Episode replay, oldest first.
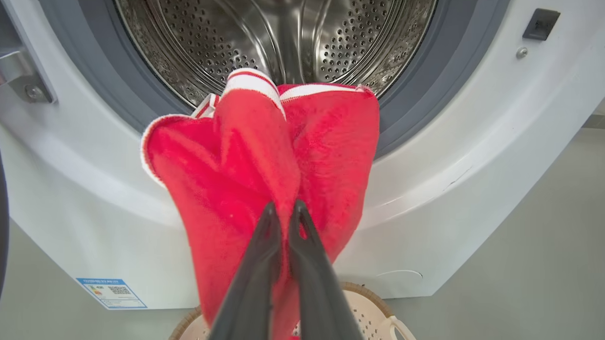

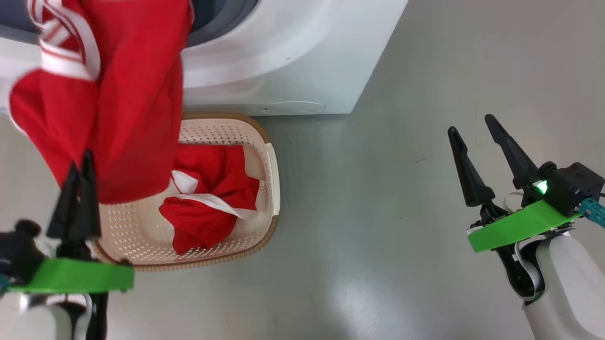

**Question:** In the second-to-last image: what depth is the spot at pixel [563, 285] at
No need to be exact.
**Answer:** about 50 centimetres

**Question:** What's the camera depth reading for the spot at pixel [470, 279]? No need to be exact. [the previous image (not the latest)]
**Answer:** about 49 centimetres

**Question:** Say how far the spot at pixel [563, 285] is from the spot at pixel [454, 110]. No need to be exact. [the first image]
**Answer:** about 55 centimetres

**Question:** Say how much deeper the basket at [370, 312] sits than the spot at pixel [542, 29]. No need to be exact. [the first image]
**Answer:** about 16 centimetres

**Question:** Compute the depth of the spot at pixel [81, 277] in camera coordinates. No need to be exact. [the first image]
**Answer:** about 30 centimetres

